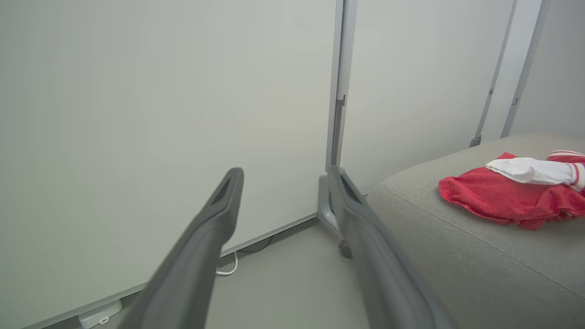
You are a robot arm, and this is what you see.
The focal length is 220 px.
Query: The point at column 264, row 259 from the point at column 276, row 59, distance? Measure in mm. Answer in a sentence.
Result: I'd say 622mm.
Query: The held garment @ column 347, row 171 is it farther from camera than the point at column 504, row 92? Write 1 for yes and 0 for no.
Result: The camera can't see the held garment from here.
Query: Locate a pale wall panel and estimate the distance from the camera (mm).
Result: column 137, row 114, 452mm
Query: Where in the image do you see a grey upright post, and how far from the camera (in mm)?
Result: column 341, row 91, 726mm
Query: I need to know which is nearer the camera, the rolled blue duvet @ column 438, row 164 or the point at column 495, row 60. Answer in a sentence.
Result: I can't tell, because I don't see any rolled blue duvet.
